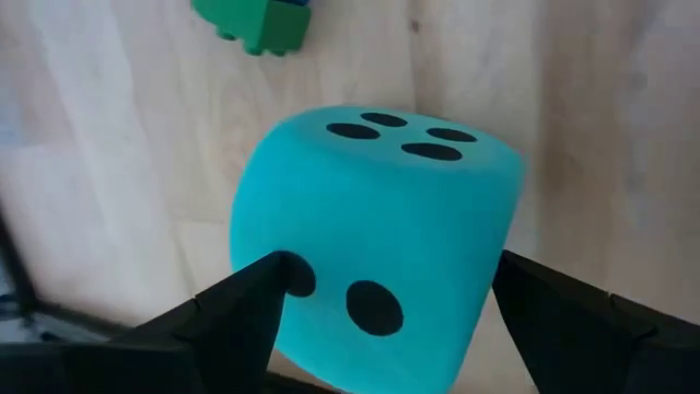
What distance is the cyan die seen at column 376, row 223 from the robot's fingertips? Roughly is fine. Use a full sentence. Distance from the claw tips to the cyan die seen at column 376, row 223 is estimated at 1 inch.
